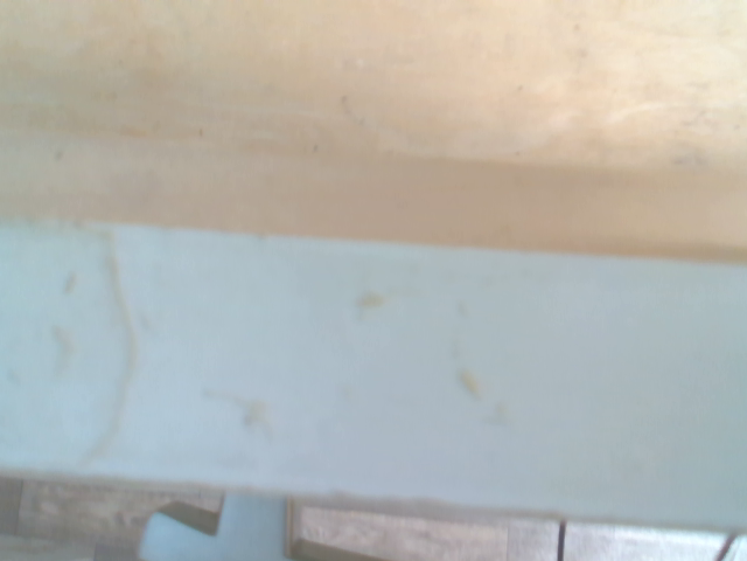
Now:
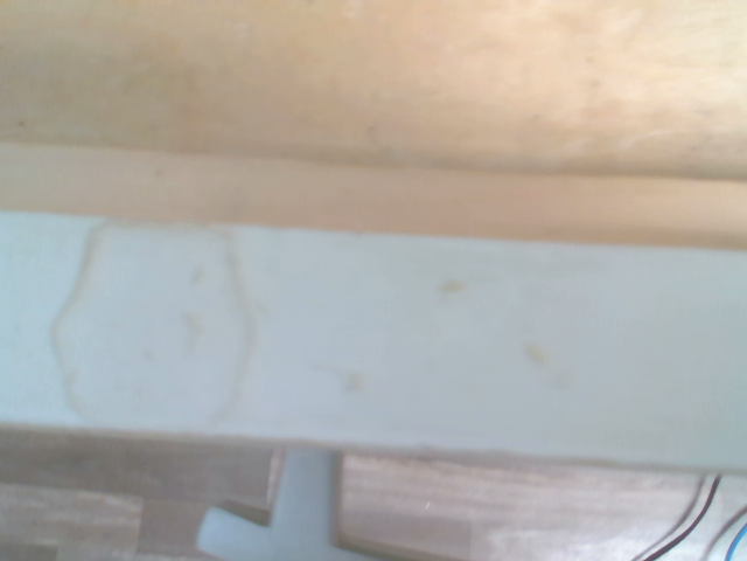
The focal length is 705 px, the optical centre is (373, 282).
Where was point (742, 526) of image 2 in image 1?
out of view
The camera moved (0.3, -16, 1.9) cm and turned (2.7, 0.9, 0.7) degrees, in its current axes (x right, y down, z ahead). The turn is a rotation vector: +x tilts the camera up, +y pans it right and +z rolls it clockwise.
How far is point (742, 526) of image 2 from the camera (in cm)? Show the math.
Match in image 1: out of view, so can't triangulate
Estimated depth ~ 85.6 cm
